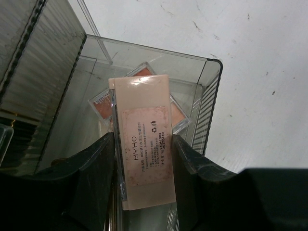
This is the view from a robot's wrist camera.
Prompt: Depth reading at the pale pink palette at pixel (x=143, y=96), in millimetres? Just the number.
Response: 137

